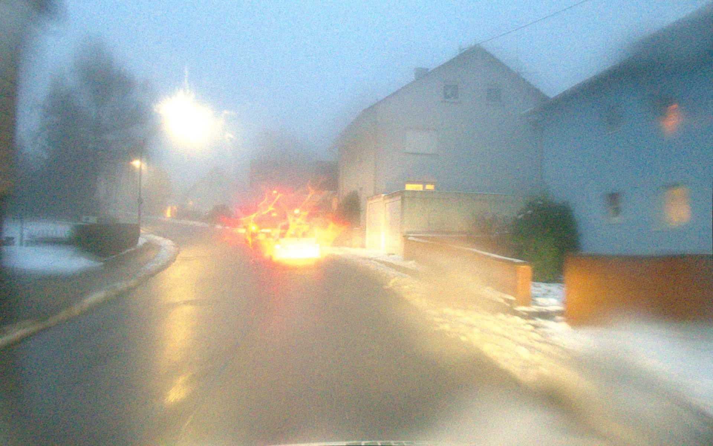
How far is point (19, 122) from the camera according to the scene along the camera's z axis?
401 inches

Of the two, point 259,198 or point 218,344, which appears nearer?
point 218,344

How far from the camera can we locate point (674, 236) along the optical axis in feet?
53.6

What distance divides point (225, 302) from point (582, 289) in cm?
634

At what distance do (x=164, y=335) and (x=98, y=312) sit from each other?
251 cm

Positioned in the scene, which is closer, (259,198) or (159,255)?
(159,255)

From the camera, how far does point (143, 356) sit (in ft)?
22.2

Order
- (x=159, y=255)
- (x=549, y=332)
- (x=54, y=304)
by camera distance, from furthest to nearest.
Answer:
(x=159, y=255)
(x=54, y=304)
(x=549, y=332)

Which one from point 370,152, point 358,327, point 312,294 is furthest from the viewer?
point 370,152

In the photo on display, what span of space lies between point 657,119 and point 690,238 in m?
3.53

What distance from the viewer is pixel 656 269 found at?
28.2 ft

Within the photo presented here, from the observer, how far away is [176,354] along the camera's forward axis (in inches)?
266

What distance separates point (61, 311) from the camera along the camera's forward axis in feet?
30.4

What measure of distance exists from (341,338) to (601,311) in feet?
12.2

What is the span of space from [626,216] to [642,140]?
232cm

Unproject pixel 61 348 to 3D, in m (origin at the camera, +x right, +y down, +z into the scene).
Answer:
(-3.55, 1.44, 7.06)

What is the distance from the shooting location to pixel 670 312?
862 cm

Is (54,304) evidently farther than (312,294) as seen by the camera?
No

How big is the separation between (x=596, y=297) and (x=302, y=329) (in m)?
4.15

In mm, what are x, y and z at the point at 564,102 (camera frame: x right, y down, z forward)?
(7626, -4185, 22623)

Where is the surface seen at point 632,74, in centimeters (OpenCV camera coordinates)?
(829, -422, 1840)

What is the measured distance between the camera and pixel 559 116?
23.0 meters

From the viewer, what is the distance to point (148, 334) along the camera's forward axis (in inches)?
321
